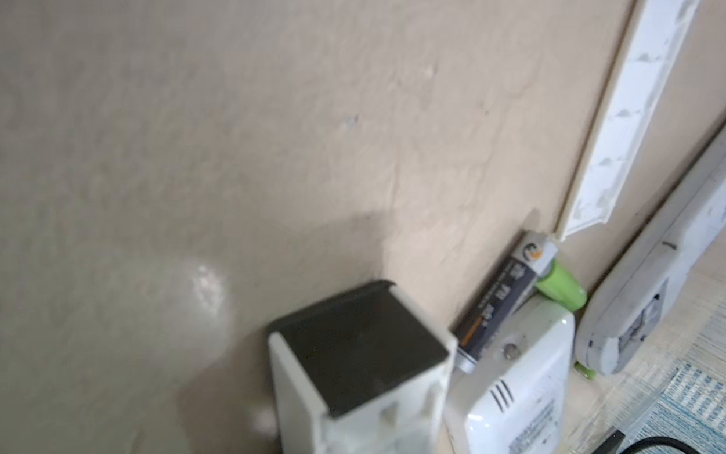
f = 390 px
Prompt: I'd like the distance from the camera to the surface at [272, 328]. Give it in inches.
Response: around 2.8 inches

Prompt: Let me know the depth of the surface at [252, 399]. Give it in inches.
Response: around 3.0 inches

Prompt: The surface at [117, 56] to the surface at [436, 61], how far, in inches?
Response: around 1.9 inches

